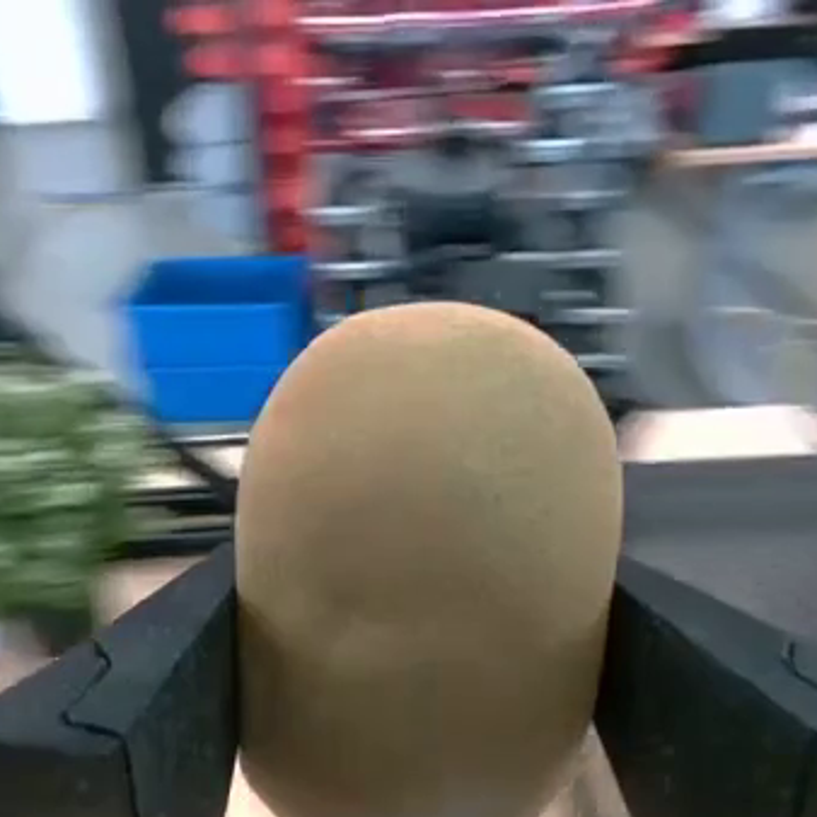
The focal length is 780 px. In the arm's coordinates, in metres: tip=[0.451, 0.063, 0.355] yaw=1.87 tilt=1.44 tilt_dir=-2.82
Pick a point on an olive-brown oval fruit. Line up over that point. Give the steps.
Olive-brown oval fruit: at (431, 508)
Spot straight below the gripper: (404, 573)
Offset right in the picture ≈ 0.003 m
Offset up in the picture ≈ -0.018 m, ignoring height (the point only appears above the landing spot because of the viewpoint)
Picture right, in the arm's axes = (cos(yaw), sin(yaw)) = (cos(1.87), sin(1.87)) = (-0.295, 0.956)
Picture up, in the arm's axes = (-sin(yaw), cos(yaw)) = (-0.956, -0.295)
Move = offset right × picture right + offset up × picture up = 0.003 × (-0.295, 0.956) + (-0.018) × (-0.956, -0.295) = (0.016, 0.008) m
Goal = tip + move = (0.451, 0.063) + (0.016, 0.008) = (0.467, 0.071) m
Distance to move = √(0.016² + 0.008²) = 0.018 m
Lined up already (within 0.02 m)? 0.018 < 0.02, so yes
